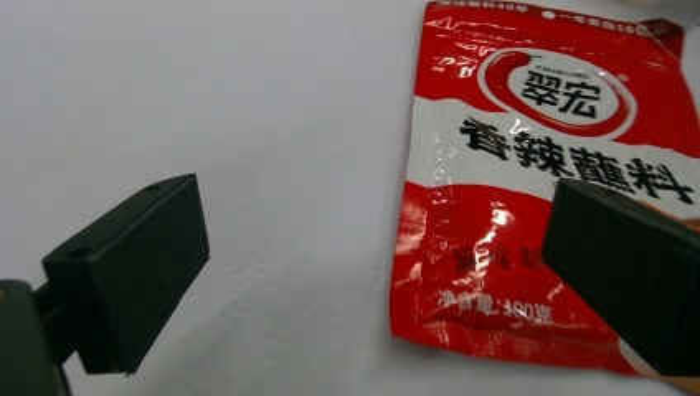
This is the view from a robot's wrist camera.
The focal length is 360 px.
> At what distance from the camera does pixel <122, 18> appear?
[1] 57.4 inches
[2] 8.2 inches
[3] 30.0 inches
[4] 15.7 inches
2
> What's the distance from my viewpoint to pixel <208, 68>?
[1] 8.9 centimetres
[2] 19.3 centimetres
2
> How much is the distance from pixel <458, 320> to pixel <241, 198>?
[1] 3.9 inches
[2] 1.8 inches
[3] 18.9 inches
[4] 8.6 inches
1
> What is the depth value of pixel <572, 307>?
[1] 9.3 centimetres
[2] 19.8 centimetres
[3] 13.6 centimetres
3
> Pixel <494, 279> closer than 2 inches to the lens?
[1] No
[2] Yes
1
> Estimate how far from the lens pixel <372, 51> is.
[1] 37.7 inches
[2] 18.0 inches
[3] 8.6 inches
3
